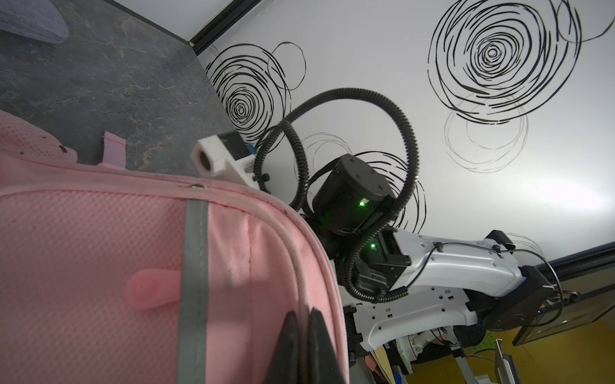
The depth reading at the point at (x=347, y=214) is 0.213 m.
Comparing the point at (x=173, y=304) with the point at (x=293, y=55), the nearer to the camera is the point at (x=173, y=304).
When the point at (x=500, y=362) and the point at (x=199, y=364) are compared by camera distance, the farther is the point at (x=500, y=362).
